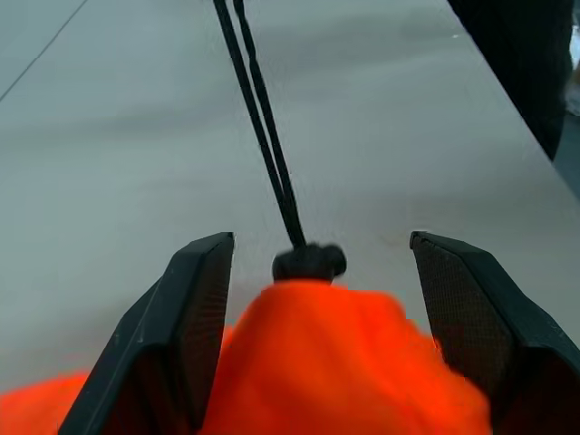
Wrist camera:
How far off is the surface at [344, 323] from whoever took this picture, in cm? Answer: 8.5 cm
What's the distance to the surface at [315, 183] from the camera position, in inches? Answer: 7.9 in
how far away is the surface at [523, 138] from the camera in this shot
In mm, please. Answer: 224 mm
